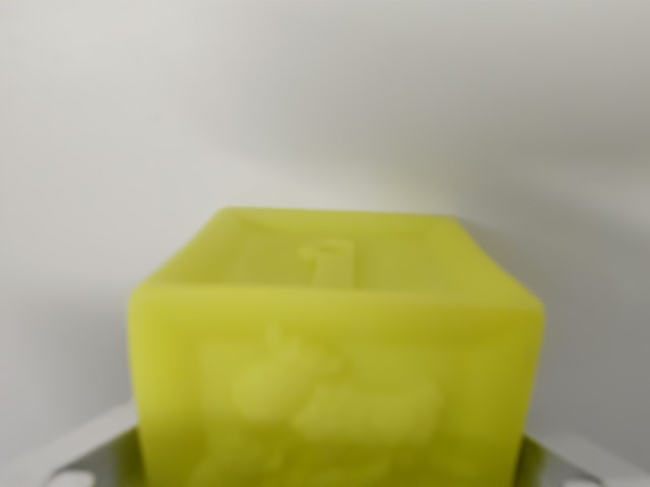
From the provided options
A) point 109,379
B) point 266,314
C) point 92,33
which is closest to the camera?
point 266,314

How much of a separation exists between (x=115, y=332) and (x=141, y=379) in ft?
0.18

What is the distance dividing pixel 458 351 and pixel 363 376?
0.045ft

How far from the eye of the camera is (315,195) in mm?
112

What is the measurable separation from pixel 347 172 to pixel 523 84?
0.132ft

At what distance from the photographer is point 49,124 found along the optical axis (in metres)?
0.11

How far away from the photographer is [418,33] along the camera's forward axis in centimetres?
10.4

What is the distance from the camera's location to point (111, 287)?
11.8 centimetres

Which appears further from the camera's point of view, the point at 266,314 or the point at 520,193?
the point at 520,193

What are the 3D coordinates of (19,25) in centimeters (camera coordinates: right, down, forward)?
(-6.3, -4.4, 10.3)

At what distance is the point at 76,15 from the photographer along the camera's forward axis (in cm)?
10.3

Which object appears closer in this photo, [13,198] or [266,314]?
[266,314]

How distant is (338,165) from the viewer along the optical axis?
11.1 cm

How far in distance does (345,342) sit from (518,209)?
0.204 feet

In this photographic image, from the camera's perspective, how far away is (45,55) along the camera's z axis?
10.5cm

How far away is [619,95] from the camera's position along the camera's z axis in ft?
0.35

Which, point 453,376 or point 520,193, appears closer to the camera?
point 453,376

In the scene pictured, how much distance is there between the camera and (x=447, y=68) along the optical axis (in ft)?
0.34

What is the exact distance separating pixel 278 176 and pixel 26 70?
0.06m

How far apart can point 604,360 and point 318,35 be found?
99 millimetres

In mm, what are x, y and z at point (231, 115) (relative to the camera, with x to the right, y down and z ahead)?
(-21, -27, 108)

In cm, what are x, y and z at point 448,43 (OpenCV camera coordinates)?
(2.3, -4.1, 10.4)

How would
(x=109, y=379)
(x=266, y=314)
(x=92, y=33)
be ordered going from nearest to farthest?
(x=266, y=314) → (x=92, y=33) → (x=109, y=379)
